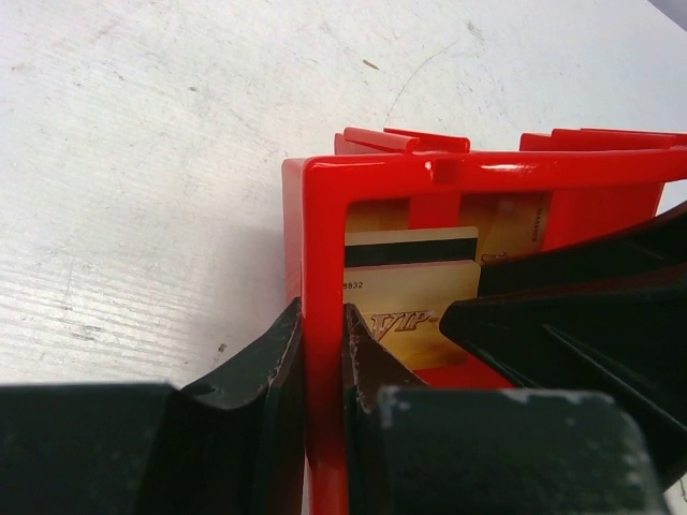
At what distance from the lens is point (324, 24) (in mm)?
274

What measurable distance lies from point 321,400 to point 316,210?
5.2 centimetres

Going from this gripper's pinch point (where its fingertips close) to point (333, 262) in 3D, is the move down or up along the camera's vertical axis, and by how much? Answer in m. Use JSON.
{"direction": "up", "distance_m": 0.017}

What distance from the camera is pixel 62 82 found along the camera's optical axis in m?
0.189

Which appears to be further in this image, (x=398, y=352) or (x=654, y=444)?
(x=398, y=352)

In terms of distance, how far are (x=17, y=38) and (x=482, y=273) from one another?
0.233 meters

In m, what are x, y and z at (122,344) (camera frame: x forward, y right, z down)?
(0.169, -0.088, 0.033)

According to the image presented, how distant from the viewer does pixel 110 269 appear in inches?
6.90

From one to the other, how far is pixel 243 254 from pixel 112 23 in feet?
0.439

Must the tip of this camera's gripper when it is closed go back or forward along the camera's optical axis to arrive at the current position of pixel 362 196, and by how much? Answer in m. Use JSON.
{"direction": "back", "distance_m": 0.052}

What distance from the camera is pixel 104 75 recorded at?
0.651ft

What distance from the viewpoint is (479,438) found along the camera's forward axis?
3.1cm

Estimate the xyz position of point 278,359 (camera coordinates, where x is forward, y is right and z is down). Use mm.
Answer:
(91, -14, 21)

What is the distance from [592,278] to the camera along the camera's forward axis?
0.561 ft

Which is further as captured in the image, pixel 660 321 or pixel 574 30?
pixel 574 30

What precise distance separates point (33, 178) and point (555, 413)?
0.675 feet

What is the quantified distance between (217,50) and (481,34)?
0.236 meters

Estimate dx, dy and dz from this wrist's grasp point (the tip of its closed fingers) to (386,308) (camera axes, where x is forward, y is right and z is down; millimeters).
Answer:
(34, 25, 3)

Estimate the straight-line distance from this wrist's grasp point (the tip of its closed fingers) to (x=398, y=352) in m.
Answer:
0.061

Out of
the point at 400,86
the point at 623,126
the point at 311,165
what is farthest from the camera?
the point at 623,126

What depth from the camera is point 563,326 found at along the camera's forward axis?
0.440 ft

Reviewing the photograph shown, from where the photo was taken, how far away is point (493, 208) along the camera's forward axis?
0.188 m

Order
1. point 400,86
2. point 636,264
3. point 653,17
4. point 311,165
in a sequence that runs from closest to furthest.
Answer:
point 311,165 < point 636,264 < point 400,86 < point 653,17

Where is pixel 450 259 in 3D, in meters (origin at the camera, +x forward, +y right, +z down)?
(0.185, 0.048, -0.001)

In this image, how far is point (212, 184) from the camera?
0.207 metres

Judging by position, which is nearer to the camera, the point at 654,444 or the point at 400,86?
the point at 654,444

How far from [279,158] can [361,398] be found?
0.182m
